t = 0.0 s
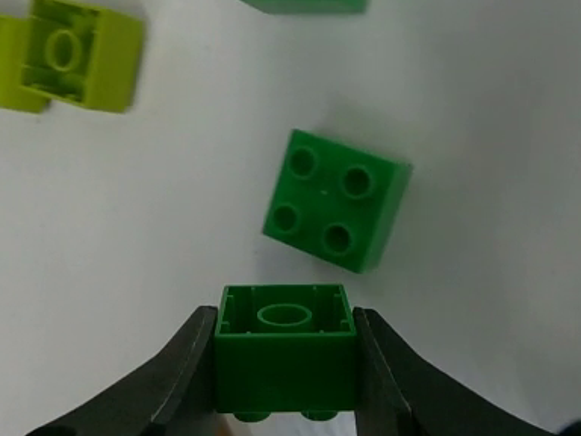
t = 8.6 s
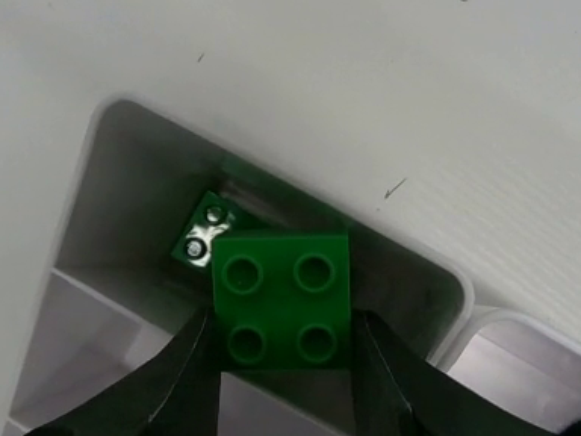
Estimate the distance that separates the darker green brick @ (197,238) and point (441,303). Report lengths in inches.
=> 4.5 inches
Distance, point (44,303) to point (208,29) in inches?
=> 6.3 inches
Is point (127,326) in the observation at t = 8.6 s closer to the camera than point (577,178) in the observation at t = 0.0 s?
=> no
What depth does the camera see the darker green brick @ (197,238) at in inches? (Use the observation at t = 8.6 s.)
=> 9.4 inches
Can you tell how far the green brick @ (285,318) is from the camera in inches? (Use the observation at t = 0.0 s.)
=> 5.8 inches
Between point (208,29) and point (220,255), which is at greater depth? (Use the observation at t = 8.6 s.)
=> point (208,29)
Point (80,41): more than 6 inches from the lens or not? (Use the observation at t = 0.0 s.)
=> yes
